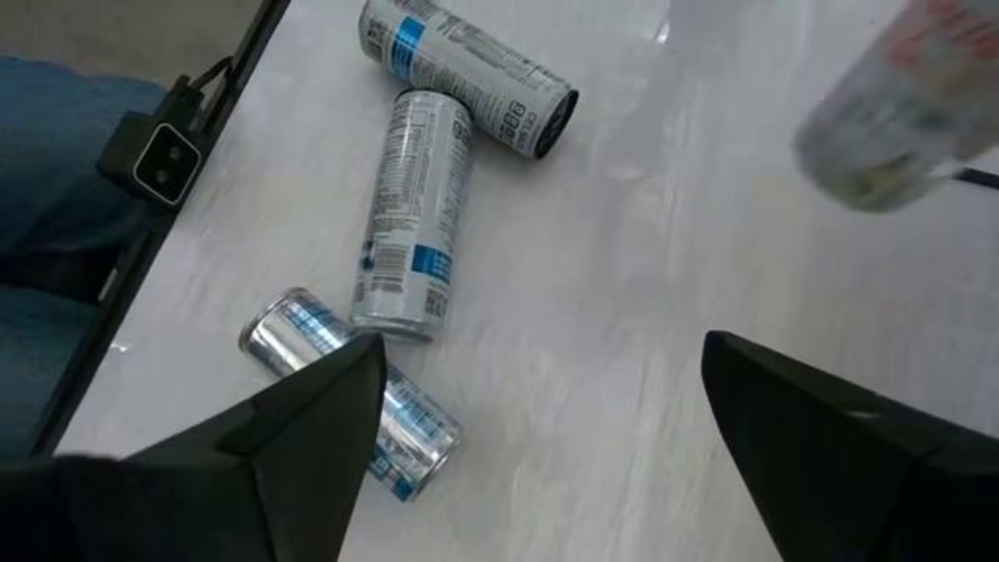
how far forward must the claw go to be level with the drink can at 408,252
191 mm
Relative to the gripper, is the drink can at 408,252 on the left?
yes
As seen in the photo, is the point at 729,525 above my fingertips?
no
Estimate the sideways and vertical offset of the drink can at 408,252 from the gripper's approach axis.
61 mm left; 34 mm down
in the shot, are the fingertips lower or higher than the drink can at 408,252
lower
